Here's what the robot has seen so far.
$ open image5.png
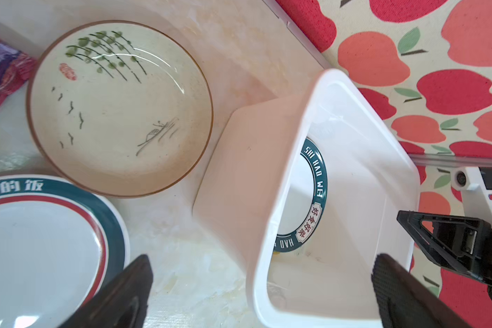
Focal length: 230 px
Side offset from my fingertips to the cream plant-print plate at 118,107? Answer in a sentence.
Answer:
The lateral shift required before the jaws line up with the cream plant-print plate at 118,107 is 0.165 m to the left.
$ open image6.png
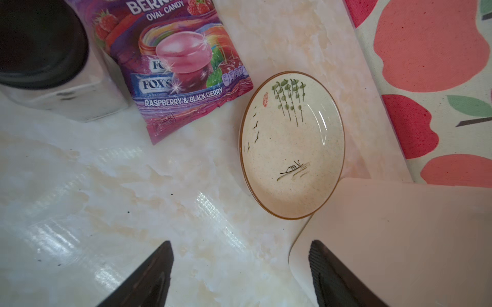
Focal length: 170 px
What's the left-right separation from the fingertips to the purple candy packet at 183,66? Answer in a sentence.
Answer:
With respect to the gripper tips, the lateral displacement of the purple candy packet at 183,66 is 0.054 m to the left.
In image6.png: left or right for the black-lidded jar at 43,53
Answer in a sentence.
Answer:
Horizontally, the black-lidded jar at 43,53 is offset from the gripper to the left.
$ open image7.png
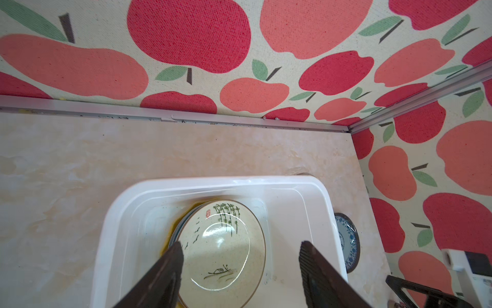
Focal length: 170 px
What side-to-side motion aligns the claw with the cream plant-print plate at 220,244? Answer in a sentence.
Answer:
Taken left-right from the claw, the cream plant-print plate at 220,244 is located 0.043 m to the left.
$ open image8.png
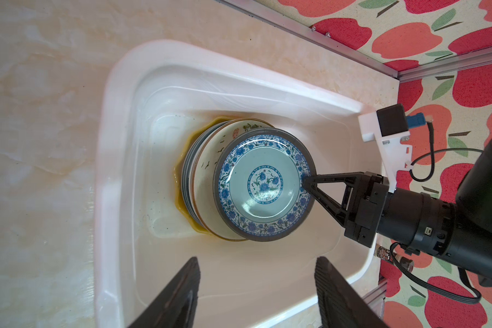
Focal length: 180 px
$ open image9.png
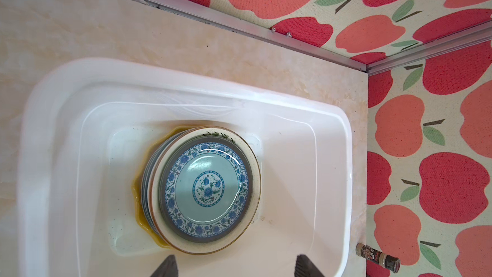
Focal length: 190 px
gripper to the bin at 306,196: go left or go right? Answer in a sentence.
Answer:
The lateral correction needed for the bin at 306,196 is to the right.
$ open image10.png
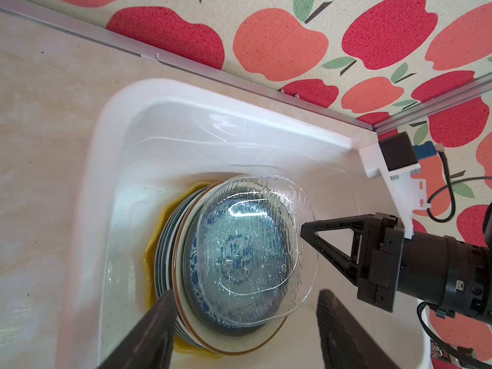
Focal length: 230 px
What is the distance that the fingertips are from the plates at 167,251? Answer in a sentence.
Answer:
The straight-line distance between the gripper tips and the plates at 167,251 is 0.161 m.
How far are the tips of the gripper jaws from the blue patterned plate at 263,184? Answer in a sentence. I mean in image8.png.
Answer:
The separation between the fingertips and the blue patterned plate at 263,184 measures 0.152 m.
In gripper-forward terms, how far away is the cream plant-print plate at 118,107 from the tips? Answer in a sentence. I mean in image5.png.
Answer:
The remaining forward travel before the fingers are even with the cream plant-print plate at 118,107 is 0.185 m.
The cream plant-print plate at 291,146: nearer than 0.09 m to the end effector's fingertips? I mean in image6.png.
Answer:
No
